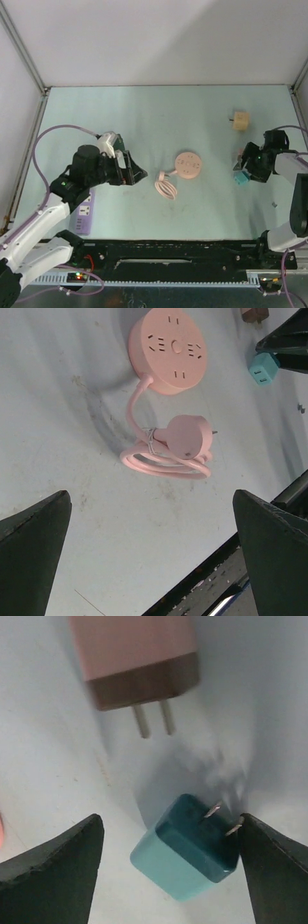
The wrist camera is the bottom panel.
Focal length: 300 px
Question: Which one is closer to the fingertips here, the teal plug at pixel (184, 848) or the pink-and-brown adapter at pixel (141, 658)?
Answer: the teal plug

